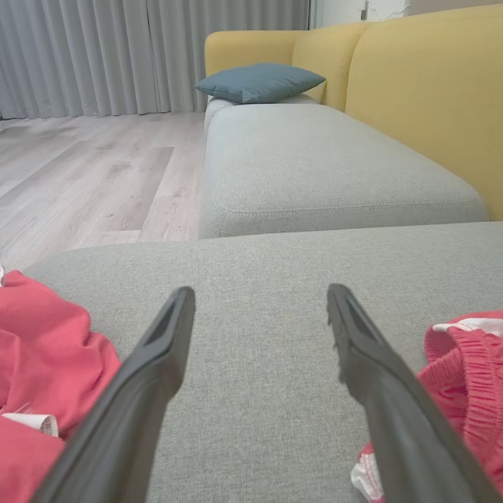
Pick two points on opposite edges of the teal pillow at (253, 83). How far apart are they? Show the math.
Actual span ~ 61.9 cm
Edge pixels: (198, 83), (321, 83)
Apparent span = 321 - 198 = 123 px
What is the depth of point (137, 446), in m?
0.063
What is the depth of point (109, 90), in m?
3.234
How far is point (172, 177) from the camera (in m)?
1.756
